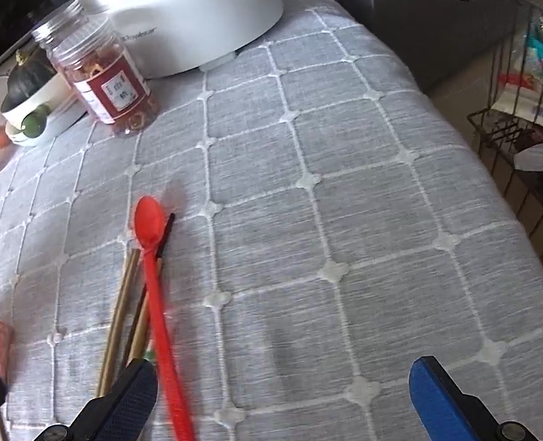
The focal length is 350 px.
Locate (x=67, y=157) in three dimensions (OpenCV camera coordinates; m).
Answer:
(-0.231, -0.078, 0.342)

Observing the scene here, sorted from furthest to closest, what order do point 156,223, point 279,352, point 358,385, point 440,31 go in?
1. point 440,31
2. point 156,223
3. point 279,352
4. point 358,385

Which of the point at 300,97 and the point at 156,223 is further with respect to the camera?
the point at 300,97

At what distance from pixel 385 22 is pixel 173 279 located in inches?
19.22

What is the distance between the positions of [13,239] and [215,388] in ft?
0.948

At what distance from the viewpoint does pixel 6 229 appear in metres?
0.312

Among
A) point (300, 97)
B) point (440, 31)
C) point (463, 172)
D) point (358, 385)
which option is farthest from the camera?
point (440, 31)

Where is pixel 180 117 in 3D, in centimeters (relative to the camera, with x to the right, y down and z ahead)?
(-8.7, -10.0, 31.5)

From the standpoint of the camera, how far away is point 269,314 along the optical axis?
0.191 meters

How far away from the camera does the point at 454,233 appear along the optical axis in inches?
7.35

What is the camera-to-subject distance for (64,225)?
0.283 metres

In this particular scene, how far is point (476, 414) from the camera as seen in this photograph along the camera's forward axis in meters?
0.067

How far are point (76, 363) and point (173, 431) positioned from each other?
0.096m

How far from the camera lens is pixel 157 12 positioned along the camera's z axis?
0.276 metres

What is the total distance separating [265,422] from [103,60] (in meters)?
0.302

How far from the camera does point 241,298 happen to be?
7.92 inches

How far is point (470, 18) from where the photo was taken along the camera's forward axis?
1.937 feet

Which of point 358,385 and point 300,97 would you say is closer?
point 358,385

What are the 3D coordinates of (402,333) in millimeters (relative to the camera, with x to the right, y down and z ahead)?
(68, 58, 164)

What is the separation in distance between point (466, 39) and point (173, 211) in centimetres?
76.6

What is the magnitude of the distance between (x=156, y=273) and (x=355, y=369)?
0.138 meters

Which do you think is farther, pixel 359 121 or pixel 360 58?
pixel 360 58

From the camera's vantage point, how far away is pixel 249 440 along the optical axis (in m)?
0.153
